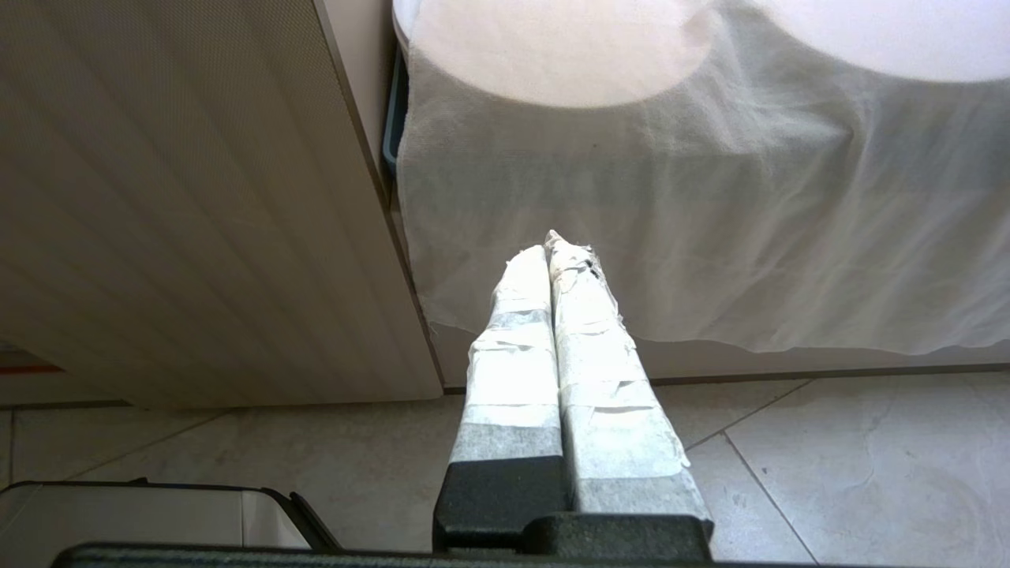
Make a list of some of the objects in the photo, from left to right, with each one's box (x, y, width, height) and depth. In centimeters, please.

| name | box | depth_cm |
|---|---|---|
| beige cabinet | [0, 0, 442, 407] | 35.3 |
| blue plastic container | [382, 46, 27, 132] | 36.5 |
| white cloth | [398, 0, 612, 354] | 36.5 |

